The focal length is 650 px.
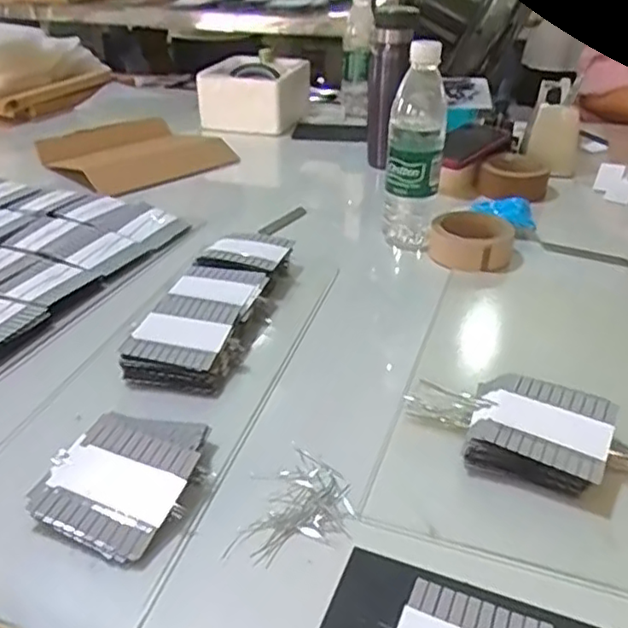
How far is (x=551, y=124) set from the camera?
96.6 centimetres

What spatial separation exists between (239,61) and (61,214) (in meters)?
0.53

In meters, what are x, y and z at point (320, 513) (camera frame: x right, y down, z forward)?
(0.004, 0.134, 0.434)

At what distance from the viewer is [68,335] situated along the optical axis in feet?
2.00

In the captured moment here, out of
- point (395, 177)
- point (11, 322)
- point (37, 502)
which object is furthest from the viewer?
point (395, 177)

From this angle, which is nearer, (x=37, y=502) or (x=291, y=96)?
(x=37, y=502)

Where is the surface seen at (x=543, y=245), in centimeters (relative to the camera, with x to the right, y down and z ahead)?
(27.8, -8.3, 78.3)

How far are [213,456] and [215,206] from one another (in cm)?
65.3

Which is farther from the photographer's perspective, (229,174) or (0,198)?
(229,174)

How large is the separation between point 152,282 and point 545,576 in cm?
47.5

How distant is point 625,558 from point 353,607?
17.4 cm

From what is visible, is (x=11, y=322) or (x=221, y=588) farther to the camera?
(x=11, y=322)

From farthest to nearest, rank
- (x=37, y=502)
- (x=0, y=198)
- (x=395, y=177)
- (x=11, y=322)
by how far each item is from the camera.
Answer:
(x=0, y=198)
(x=395, y=177)
(x=11, y=322)
(x=37, y=502)

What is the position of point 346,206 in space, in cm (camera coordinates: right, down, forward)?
(7.0, -23.2, 138.6)

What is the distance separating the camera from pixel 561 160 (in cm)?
96.5

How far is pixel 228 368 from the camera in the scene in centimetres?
55.6

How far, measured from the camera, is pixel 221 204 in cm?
106.3

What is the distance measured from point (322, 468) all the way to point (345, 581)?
88 millimetres

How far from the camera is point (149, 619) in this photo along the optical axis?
14.55 inches

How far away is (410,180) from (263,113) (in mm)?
463

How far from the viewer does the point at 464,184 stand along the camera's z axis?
3.046 ft

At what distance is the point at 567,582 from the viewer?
38.8 centimetres

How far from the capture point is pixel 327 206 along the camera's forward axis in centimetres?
134.3
